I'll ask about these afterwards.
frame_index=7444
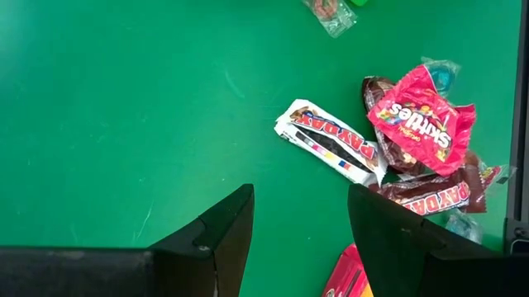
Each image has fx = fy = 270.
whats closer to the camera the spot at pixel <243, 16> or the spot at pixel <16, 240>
The spot at pixel <16, 240>
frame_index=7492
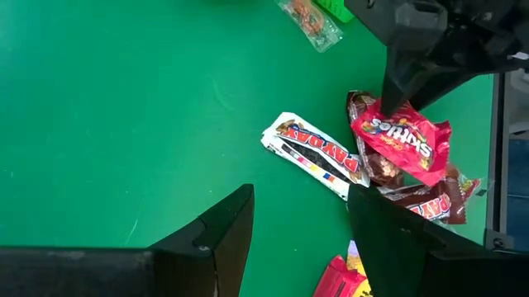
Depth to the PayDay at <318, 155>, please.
Around 22.5 centimeters
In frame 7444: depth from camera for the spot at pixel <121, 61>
Around 25.8 centimeters
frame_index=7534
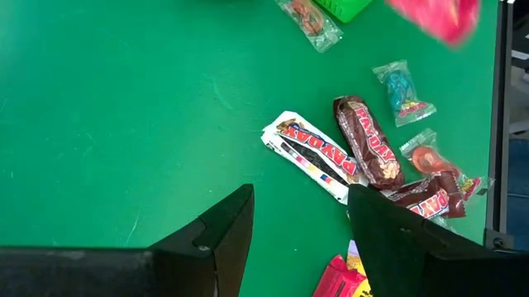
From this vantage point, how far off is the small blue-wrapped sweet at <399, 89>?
Around 26.3 centimeters
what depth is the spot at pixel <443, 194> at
Around 22.1 centimeters
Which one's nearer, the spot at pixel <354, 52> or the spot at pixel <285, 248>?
The spot at pixel <285, 248>
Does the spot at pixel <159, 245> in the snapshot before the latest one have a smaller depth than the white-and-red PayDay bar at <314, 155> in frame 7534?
Yes
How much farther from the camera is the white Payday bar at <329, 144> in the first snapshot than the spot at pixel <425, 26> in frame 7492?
8.4 centimeters
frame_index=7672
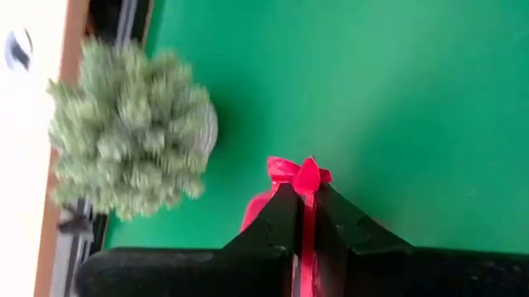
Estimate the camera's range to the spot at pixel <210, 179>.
Around 31.4 centimeters
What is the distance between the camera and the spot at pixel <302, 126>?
Around 26.3 centimeters
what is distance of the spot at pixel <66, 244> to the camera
Around 41.2 centimeters
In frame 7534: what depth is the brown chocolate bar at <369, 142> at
Around 23.6 centimeters
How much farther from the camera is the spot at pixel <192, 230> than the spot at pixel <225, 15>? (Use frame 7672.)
Around 4.9 centimeters
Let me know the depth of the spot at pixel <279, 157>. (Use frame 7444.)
Around 23.9 centimeters
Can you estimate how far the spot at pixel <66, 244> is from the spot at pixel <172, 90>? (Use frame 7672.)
Around 36.3 centimeters
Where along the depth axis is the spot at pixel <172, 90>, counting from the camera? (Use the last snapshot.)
Around 21.6 centimeters
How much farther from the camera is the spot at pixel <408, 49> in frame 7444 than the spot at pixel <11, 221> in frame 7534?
5.4 centimeters
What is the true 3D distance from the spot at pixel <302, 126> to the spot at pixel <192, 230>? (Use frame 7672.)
Around 19.1 centimeters
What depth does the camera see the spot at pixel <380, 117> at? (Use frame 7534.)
Around 26.3 centimeters
